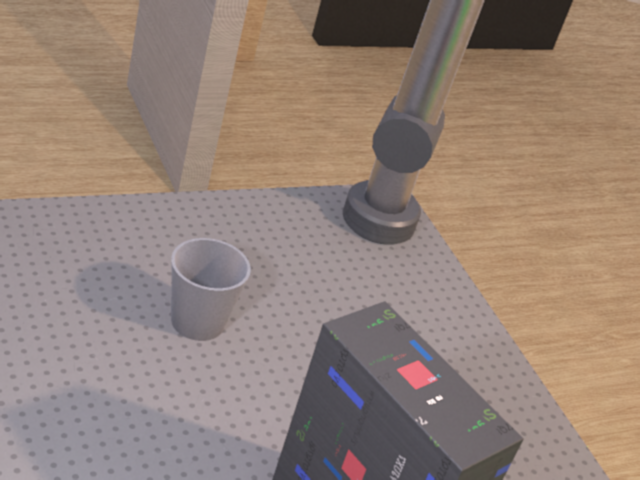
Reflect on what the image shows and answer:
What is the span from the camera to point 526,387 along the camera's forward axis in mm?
1213

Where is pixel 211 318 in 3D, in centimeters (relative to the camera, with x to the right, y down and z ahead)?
(-11.0, 7.9, 112.4)

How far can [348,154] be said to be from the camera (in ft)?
9.851

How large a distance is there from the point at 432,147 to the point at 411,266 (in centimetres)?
15.4

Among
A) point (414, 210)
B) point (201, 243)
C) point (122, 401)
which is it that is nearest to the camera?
point (122, 401)

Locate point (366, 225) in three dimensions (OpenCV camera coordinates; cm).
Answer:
(5.6, -1.7, 133.9)

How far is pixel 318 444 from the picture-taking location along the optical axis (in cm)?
93.2

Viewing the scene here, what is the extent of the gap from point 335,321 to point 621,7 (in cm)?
370.9

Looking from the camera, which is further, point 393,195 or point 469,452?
point 393,195

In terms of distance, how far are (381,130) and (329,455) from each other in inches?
18.36

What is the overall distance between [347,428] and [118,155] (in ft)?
6.429

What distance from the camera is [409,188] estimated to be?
1.332 metres

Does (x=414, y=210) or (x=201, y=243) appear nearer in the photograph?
(x=201, y=243)

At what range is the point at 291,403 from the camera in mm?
1110

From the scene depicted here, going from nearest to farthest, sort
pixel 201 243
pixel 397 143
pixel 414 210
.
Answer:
pixel 201 243, pixel 397 143, pixel 414 210

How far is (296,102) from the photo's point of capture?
10.337ft

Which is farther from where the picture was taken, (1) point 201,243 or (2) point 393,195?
(2) point 393,195

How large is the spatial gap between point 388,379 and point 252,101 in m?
2.311

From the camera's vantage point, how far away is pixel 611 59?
3.887 m

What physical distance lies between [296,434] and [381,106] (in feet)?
7.770

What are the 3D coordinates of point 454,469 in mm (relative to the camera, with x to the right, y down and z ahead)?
(97, 166, 804)

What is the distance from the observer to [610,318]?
270.5 centimetres

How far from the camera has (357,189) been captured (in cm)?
137.1
